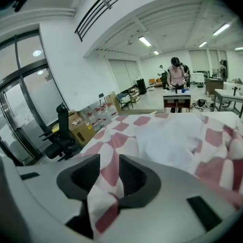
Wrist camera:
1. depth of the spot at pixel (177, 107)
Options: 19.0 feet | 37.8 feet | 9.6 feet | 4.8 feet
4.8 feet
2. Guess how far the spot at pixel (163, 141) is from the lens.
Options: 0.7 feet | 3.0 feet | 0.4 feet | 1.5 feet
0.7 feet
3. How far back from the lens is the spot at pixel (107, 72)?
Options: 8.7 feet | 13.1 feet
8.7 feet
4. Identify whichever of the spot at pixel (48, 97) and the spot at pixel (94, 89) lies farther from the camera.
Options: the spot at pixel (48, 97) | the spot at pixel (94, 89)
the spot at pixel (94, 89)
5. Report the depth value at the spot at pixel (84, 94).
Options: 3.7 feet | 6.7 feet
6.7 feet
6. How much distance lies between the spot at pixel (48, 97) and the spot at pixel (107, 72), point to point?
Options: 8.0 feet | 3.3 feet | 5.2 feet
8.0 feet
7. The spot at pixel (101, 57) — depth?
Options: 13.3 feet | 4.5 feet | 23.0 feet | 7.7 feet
7.7 feet
